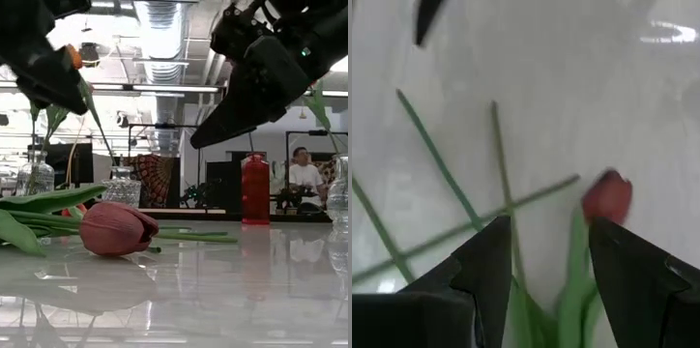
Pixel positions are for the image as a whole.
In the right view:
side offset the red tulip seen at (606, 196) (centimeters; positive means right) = 4.5
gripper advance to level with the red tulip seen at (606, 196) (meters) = 0.093
